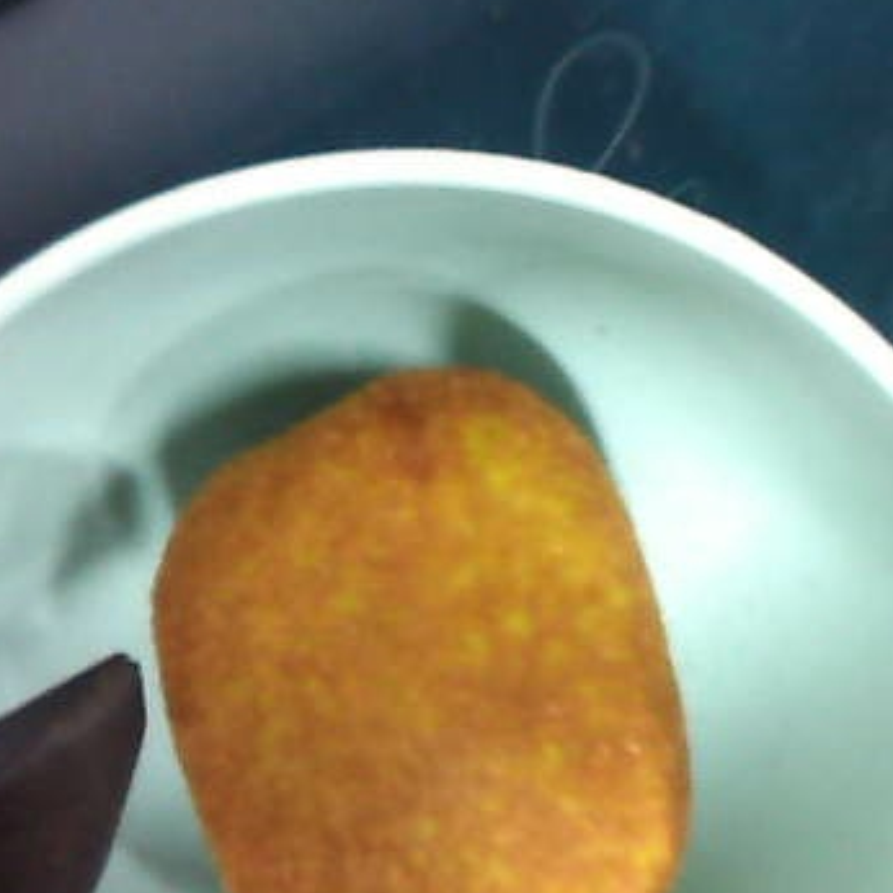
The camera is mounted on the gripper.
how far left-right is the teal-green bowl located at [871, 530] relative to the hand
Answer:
My estimate is 32 millimeters right.
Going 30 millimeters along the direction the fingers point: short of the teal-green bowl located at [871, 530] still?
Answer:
No
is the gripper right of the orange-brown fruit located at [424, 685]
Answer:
Yes
